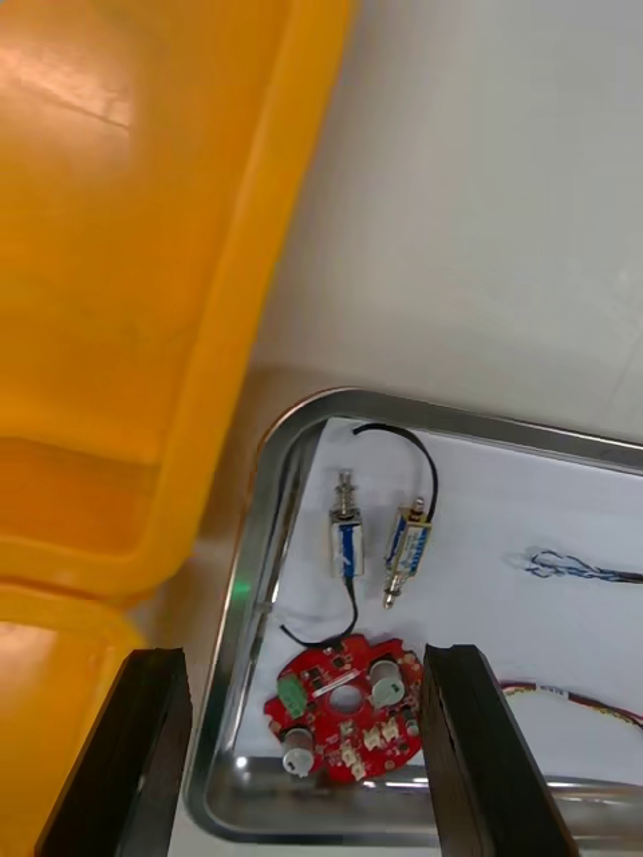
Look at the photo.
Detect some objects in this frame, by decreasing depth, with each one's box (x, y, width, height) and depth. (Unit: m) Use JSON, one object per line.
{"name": "multicolored wire cable", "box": [500, 680, 143, 51], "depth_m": 0.310}
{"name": "multicolored wire cable", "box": [525, 549, 118, 35], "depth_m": 0.286}
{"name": "metal tray", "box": [186, 390, 457, 463], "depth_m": 0.285}
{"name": "red circuit board", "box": [264, 635, 158, 147], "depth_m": 0.284}
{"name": "white paper sheet", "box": [237, 419, 406, 366], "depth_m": 0.270}
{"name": "yellow plastic bin", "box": [0, 584, 145, 273], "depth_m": 0.261}
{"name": "small metal solenoid", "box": [383, 497, 48, 112], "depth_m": 0.257}
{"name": "small metal solenoid", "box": [330, 470, 34, 110], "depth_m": 0.250}
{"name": "yellow plastic bin", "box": [0, 0, 352, 597], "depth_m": 0.200}

